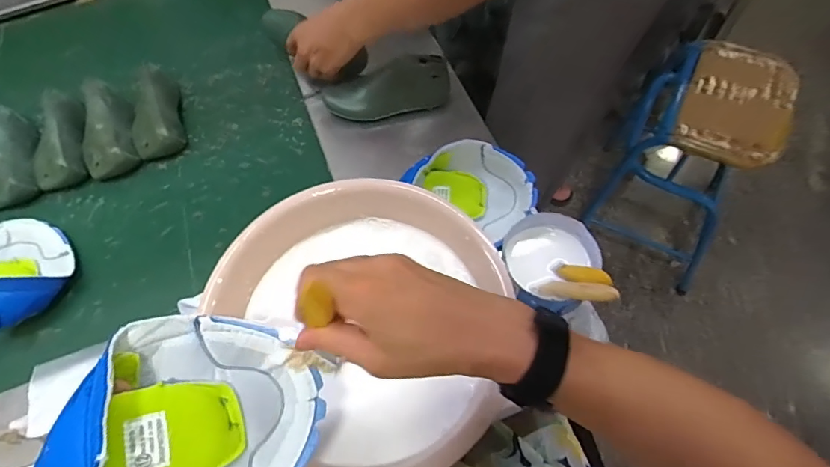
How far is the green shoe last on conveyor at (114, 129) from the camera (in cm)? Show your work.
Opposite edges: (96, 78), (111, 178)
True span ≈ 16.5 cm
Apparent span = √((111 − 96)² + (178 − 78)²) = 101 px
Focal length ≈ 470 px
Depth = focal length × true span ÷ apparent span = 470 × 16.5 ÷ 101 = 76.8 cm
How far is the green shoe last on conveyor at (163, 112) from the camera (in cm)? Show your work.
Opposite edges: (149, 63), (162, 157)
True span ≈ 15.6 cm
Apparent span = √((162 − 149)² + (157 − 63)²) = 95 px
Depth = focal length × true span ÷ apparent span = 470 × 15.6 ÷ 95 = 77.2 cm
